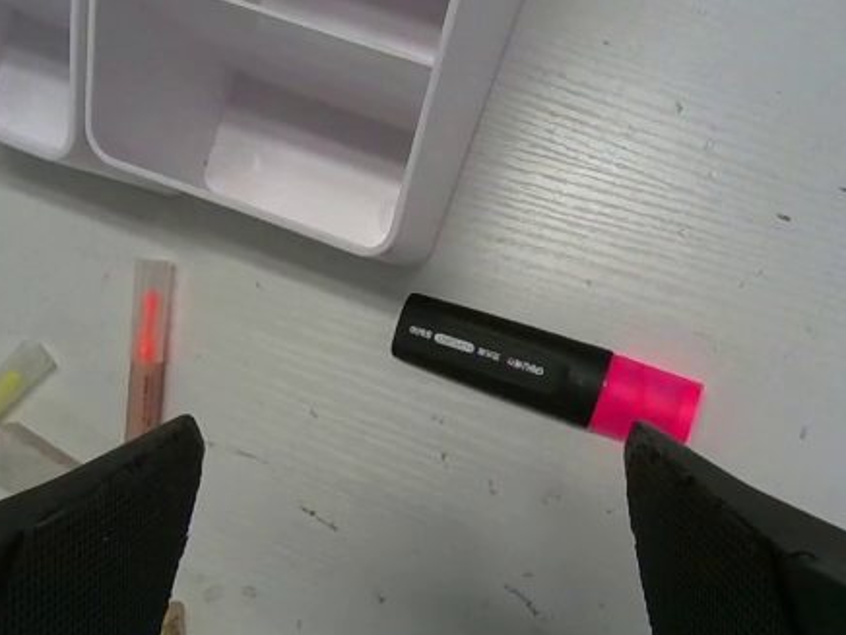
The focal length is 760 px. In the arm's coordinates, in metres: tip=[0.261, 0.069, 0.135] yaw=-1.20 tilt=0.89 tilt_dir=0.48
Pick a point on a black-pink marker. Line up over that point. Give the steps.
Black-pink marker: at (542, 369)
Going straight down, the gripper lands at: (472, 396)
Offset right in the picture ≈ 0.025 m
Offset up in the picture ≈ 0.010 m
Picture right, in the arm's axes = (cos(yaw), sin(yaw)) = (cos(-1.20), sin(-1.20)) = (0.362, -0.932)
Picture up, in the arm's axes = (-sin(yaw), cos(yaw)) = (0.932, 0.362)
Move = offset right * picture right + offset up * picture up = 0.025 * (0.362, -0.932) + 0.010 * (0.932, 0.362) = (0.018, -0.020) m
New position = tip + move = (0.261, 0.069) + (0.018, -0.020) = (0.279, 0.049) m
Distance to move = sqrt(0.018^2 + (-0.020)^2) = 0.027 m
Lined up before the move (within 0.02 m)? 0.027 >= 0.02, so no
